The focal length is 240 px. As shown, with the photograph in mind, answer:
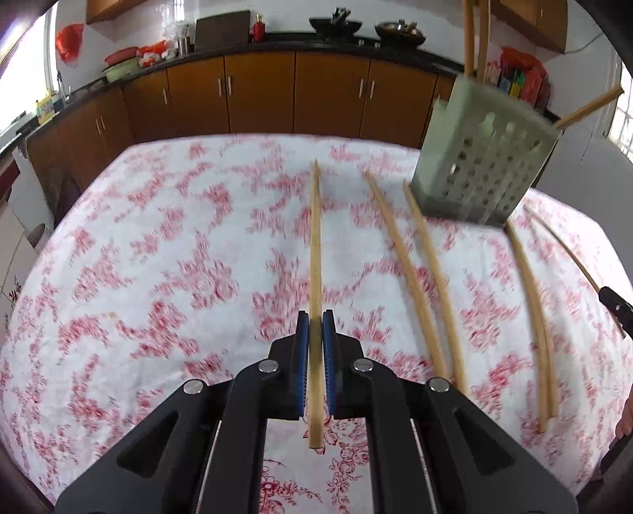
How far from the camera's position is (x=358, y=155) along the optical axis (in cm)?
28.4

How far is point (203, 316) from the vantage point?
0.142m

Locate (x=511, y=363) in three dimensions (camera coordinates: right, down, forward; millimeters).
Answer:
(149, 81, 127)

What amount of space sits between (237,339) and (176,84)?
1510 mm

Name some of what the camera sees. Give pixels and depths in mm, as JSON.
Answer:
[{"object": "floral tablecloth", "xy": [158, 277], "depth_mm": 156}, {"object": "perforated holder", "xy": [483, 170], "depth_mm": 175}, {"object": "brown kitchen cabinets", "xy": [257, 95], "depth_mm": 1069}]

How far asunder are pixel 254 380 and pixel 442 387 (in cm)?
5.6

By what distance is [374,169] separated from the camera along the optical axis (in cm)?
26.7

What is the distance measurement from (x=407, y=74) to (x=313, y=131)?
2.051 feet

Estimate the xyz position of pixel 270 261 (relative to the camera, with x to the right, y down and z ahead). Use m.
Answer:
(-0.033, 0.003, 0.175)

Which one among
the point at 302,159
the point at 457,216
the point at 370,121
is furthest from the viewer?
the point at 370,121

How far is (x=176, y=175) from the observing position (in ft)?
0.796

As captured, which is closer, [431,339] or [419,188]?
[431,339]

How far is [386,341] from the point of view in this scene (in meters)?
0.141

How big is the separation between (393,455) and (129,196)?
12.37 inches

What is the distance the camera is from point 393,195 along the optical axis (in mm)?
239

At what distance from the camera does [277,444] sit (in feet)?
0.322

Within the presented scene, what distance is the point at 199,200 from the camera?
21.5 cm

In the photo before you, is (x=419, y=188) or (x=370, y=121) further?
(x=370, y=121)
